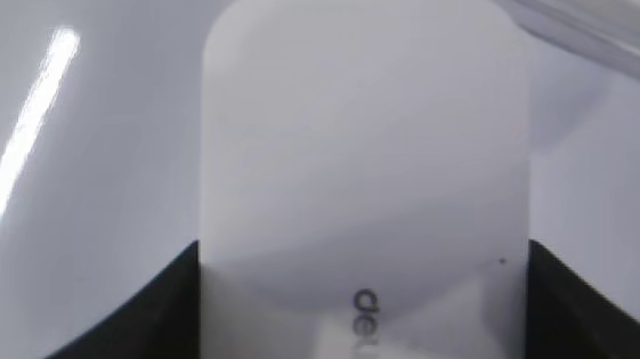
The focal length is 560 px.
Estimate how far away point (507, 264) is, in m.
0.106
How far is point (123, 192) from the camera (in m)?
0.261
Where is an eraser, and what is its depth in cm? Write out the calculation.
Location: (365, 192)
Endpoints: (201, 219), (527, 219)
Apparent size = 527 − 201 = 326 px
Actual size ≈ 6.1 cm
Depth = focal length × actual size / apparent size = 560 × 6.1 / 326 = 10.5 cm
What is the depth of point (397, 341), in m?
0.108
